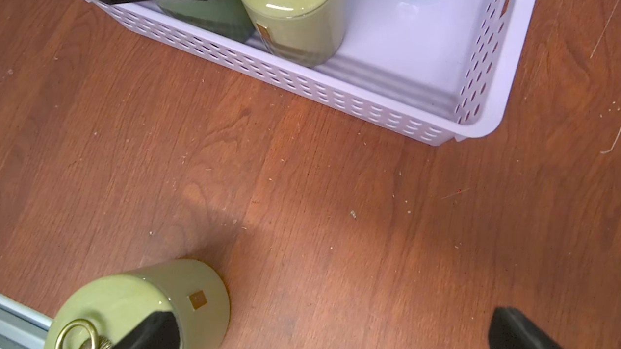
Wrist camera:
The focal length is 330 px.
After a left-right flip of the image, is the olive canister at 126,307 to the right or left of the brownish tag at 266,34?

Right.

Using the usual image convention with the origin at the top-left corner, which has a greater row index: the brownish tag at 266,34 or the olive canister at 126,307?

The olive canister.

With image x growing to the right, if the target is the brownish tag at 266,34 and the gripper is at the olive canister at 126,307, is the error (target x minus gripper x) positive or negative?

Positive.

